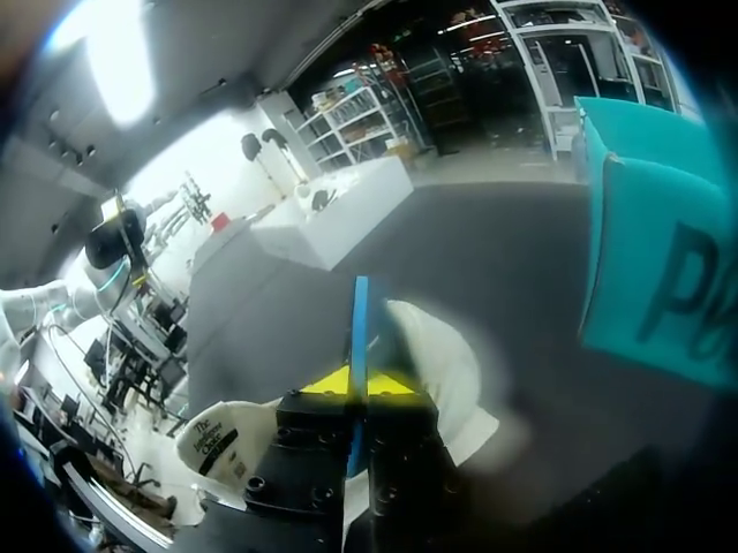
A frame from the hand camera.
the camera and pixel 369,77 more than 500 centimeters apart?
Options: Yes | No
No
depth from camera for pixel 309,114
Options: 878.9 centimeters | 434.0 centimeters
434.0 centimeters
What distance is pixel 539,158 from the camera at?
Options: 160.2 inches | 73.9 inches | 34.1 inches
73.9 inches
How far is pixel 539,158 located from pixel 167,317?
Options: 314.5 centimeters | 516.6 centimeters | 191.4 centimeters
516.6 centimeters
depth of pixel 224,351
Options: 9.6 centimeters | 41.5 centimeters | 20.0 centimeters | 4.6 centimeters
41.5 centimeters
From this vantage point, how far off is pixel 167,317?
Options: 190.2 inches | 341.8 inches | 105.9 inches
105.9 inches
